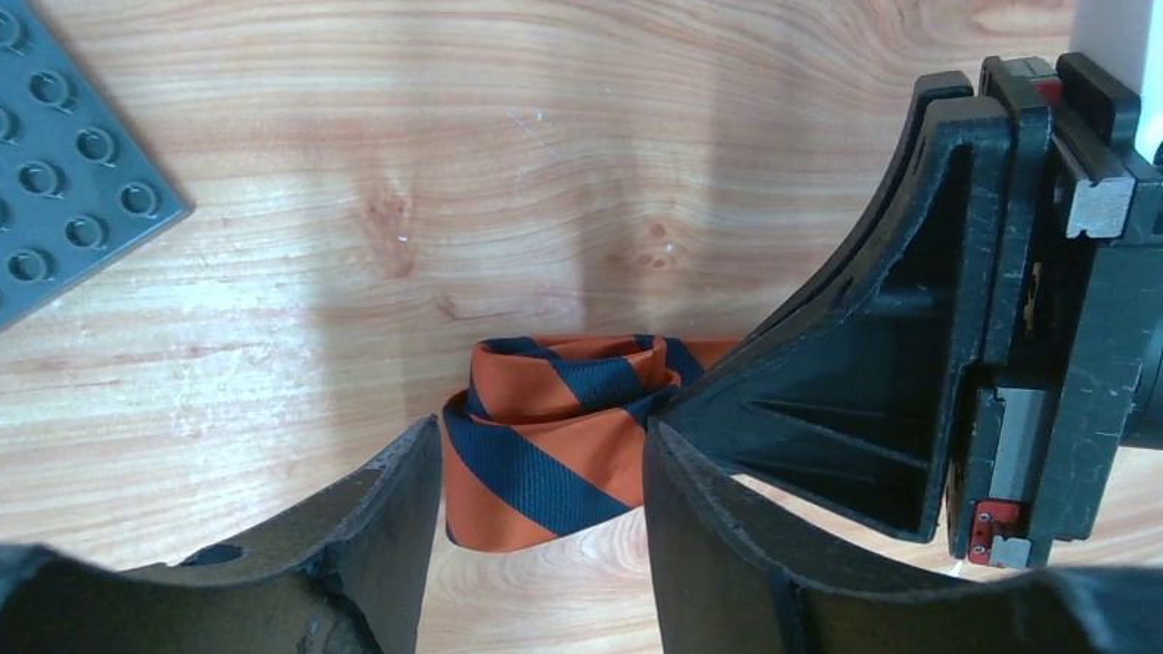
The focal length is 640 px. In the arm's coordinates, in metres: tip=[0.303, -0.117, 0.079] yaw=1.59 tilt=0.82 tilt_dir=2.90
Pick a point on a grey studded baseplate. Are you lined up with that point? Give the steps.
Grey studded baseplate: at (43, 195)
Spot straight below the gripper: (513, 411)
Error right in the picture ≈ -0.119 m
Error up in the picture ≈ 0.056 m
Picture right, in the arm's axes = (cos(yaw), sin(yaw)) = (cos(1.59), sin(1.59)) = (-0.019, 1.000)
Picture up, in the arm's axes = (-sin(yaw), cos(yaw)) = (-1.000, -0.019)
Move = error right * picture right + error up * picture up = -0.119 * (-0.019, 1.000) + 0.056 * (-1.000, -0.019) = (-0.054, -0.120) m
Goal = tip + move = (0.303, -0.117) + (-0.054, -0.120) = (0.249, -0.237) m
Length of the move = sqrt((-0.054)^2 + (-0.120)^2) = 0.132 m
Lined up (within 0.02 m)? 0.132 >= 0.02, so no
